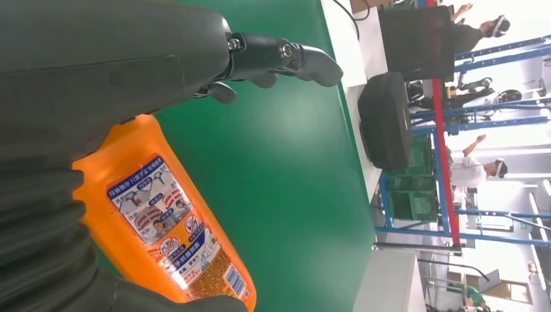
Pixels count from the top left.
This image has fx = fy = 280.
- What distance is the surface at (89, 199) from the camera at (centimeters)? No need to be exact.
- 18 cm
